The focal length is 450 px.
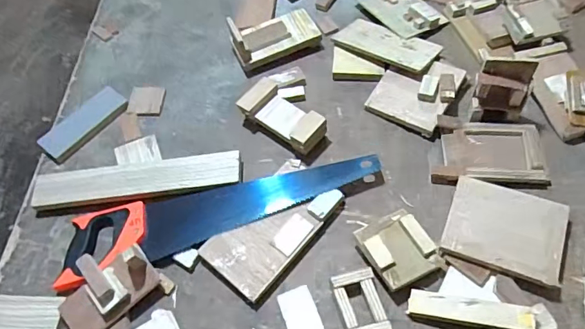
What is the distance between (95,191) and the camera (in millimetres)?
768

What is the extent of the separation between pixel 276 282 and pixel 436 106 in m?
0.415

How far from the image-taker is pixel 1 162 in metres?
1.952

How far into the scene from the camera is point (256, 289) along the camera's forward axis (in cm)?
65.9

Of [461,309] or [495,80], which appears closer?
[461,309]

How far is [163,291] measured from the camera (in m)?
0.681

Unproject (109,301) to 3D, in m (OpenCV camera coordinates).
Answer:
(-0.258, 0.194, 0.641)

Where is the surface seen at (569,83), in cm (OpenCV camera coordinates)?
(47.8, -14.0, 78.3)

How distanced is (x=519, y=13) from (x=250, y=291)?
27.90 inches

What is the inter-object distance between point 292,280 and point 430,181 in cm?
27.8

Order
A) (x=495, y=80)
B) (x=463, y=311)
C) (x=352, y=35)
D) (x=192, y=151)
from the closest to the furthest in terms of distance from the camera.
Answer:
(x=463, y=311) → (x=495, y=80) → (x=192, y=151) → (x=352, y=35)

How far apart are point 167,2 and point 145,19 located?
0.064m

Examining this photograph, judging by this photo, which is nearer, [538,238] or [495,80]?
[538,238]

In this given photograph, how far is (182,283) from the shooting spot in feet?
2.261

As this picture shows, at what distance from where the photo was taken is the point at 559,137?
30.33 inches

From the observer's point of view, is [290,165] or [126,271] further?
[290,165]

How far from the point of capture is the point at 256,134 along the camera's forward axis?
831 millimetres

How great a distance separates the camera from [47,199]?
2.500 ft

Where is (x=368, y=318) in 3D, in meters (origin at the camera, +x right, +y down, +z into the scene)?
(0.108, 0.217, 0.639)

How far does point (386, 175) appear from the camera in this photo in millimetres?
773

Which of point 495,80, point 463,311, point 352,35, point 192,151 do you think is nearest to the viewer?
point 463,311

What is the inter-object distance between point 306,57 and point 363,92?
0.148 meters

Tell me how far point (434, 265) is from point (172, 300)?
1.272 ft
